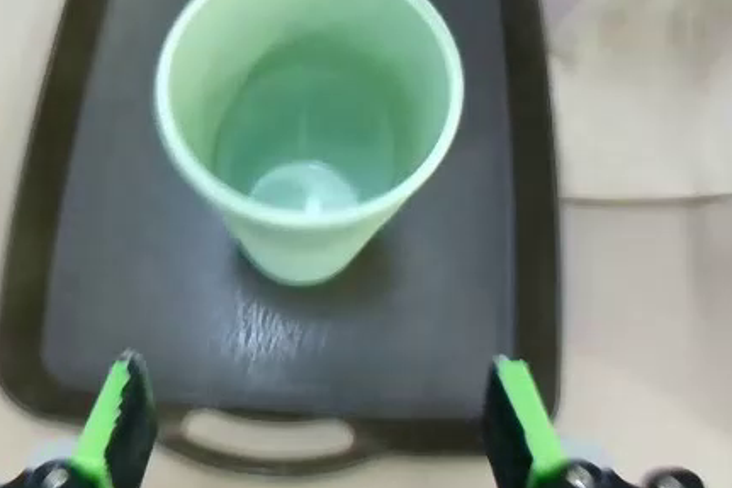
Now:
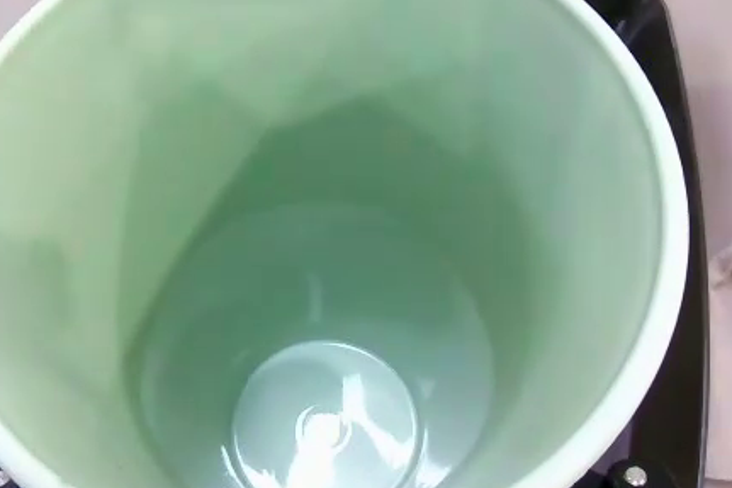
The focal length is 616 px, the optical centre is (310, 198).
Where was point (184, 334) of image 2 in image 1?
[249, 120]
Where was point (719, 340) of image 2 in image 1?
[565, 102]
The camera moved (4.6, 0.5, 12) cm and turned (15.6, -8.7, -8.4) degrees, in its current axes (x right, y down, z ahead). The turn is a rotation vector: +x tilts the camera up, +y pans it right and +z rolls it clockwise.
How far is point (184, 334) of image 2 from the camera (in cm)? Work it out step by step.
Same point in image 1: (249, 120)
Lens distortion: small
With the camera's turn undone = (249, 120) rotated by (-15.6, 8.7, 8.4) degrees = (343, 287)
Shift in x = 343 - 184 = 159 px
Pixels from centre = 343 - 310 = 33 px
Depth = (focal length * move right - pixels from centre * move ahead) / shift = (616 * 4.6 - 33 * 12) / 159 = (2833.6 - 396) / 159 = 2437.6 / 159 = 15.3 cm
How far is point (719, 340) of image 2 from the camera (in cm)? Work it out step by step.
Same point in image 1: (565, 102)
Lens distortion: too large to triangulate
Depth by eye: about 19.9 cm
